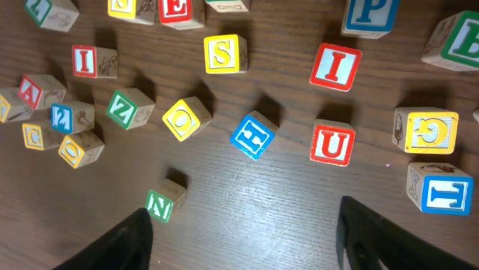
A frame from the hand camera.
Gripper needs clearance from the blue-framed block at [251, 137]. Right or left?
Answer: left
To head to the green-faced cube at [132, 106], should the yellow block at [221, 45] move down or up in the image?
Answer: down
Answer right or left: which side of the gripper is the green-faced cube at [132, 106] on in the image?
Answer: left
in this photo, which way does the green-faced cube at [132, 106] have to slide to end up at the yellow block at [221, 45]: right or left?
Answer: right
